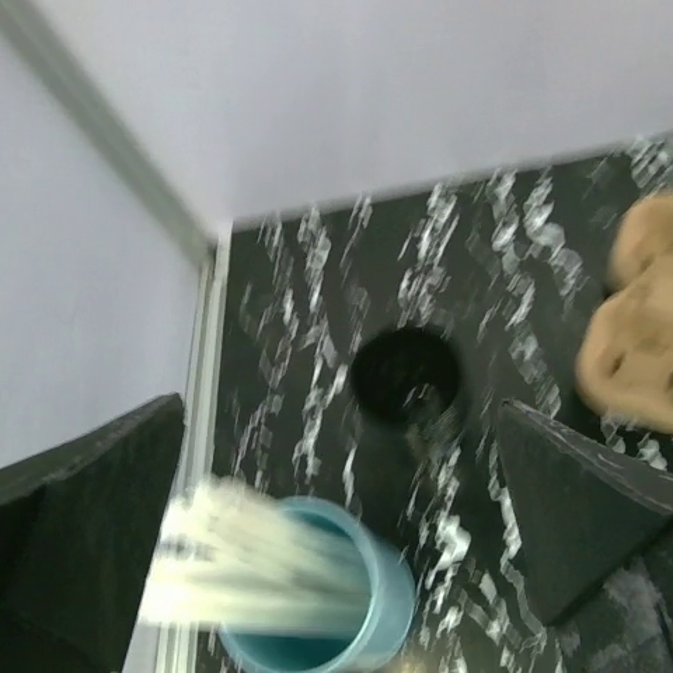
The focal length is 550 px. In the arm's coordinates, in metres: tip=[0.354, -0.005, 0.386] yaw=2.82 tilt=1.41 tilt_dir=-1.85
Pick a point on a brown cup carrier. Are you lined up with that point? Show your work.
Brown cup carrier: pixel (658, 347)
Going straight down, the gripper lands at: (456, 584)
Error right in the image ≈ 0.195 m
Error up in the image ≈ 0.183 m
Image right, in the arm's axes = (cos(yaw), sin(yaw)) = (cos(2.82), sin(2.82)) = (-0.949, 0.316)
Image up, in the arm's axes = (-sin(yaw), cos(yaw)) = (-0.316, -0.949)
Move = error right × image right + error up × image up = 0.195 × (-0.949, 0.316) + 0.183 × (-0.316, -0.949) = (-0.243, -0.112) m
Target = tip + move = (0.354, -0.005) + (-0.243, -0.112) = (0.111, -0.117) m
Distance to move = √((-0.243)² + (-0.112)²) = 0.268 m
Lined up (within 0.02 m)? 0.268 ≥ 0.02, so no
